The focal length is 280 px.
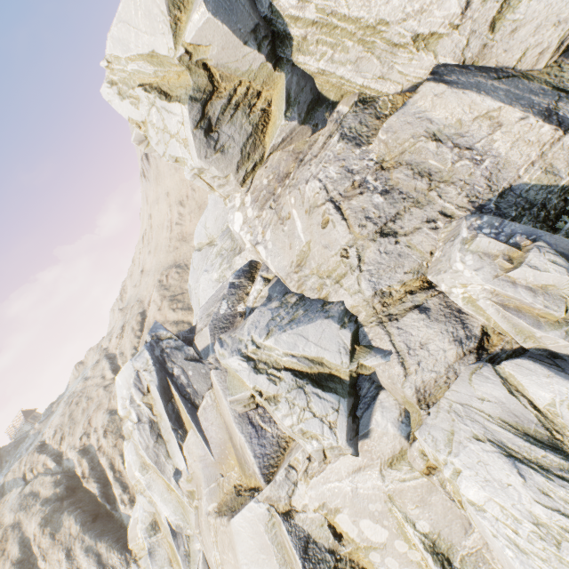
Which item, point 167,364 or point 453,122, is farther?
point 167,364

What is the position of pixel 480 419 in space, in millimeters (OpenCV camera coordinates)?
(5144, 3534, 7465)

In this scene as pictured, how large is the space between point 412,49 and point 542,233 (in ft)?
23.6

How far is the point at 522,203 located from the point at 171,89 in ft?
45.6

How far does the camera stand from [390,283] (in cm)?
927

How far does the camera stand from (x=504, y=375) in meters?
7.50

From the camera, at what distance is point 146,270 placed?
45594 mm

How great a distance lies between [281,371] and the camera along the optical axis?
998 centimetres

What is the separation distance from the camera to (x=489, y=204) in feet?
28.1

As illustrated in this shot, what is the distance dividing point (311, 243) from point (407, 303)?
416 cm

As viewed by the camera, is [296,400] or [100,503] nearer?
[296,400]

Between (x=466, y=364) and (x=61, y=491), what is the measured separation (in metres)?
30.3

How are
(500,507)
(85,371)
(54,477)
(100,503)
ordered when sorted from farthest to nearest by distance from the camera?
(85,371), (54,477), (100,503), (500,507)

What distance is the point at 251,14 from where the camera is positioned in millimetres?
9914

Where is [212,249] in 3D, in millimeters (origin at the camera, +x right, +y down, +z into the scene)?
(-5325, -2581, 20906)

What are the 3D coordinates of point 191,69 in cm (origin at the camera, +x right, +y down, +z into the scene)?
(-364, -840, 1113)

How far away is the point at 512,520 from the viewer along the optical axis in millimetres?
6461

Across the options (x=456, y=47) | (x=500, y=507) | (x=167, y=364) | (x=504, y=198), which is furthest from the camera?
(x=167, y=364)

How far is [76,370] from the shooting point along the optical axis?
1874 inches

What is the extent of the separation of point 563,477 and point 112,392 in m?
31.1

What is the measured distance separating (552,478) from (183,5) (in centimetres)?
1730

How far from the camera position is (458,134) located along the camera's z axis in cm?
889

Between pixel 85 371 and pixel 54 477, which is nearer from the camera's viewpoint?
pixel 54 477
